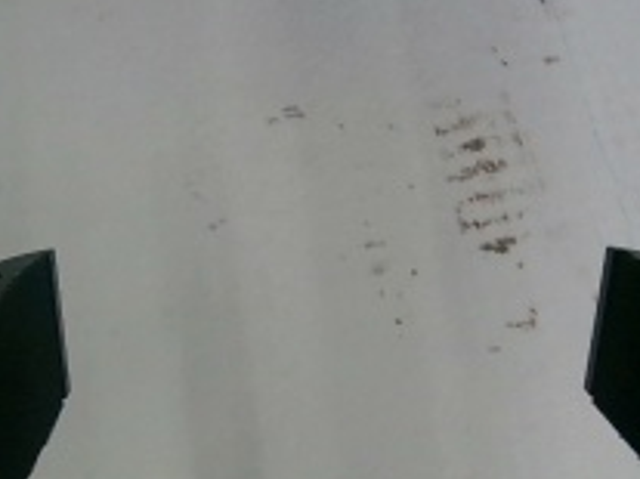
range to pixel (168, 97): 27.8 centimetres
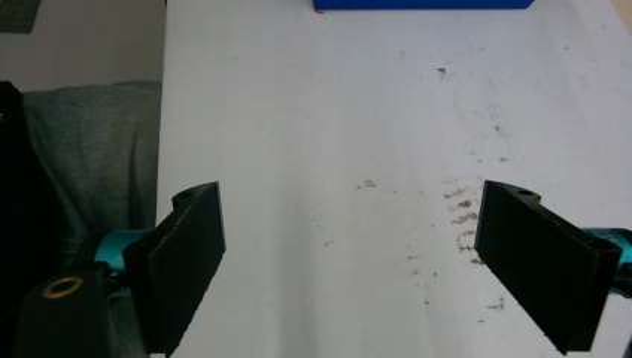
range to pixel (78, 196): 35.5 centimetres
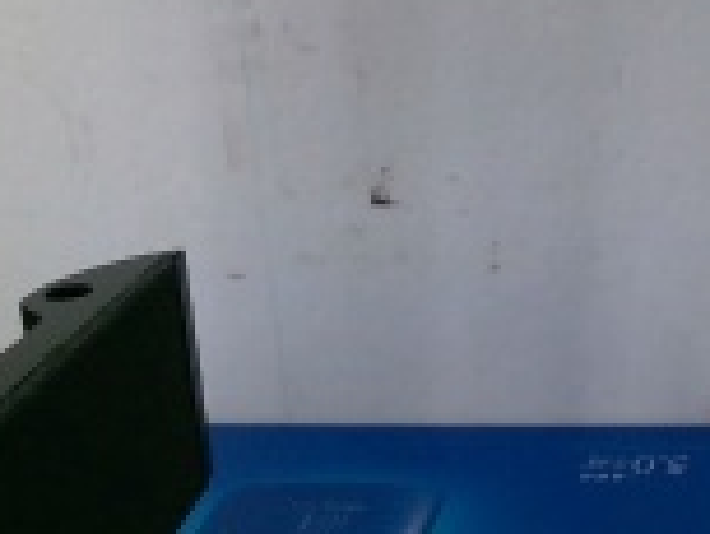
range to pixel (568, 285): 32.6 centimetres
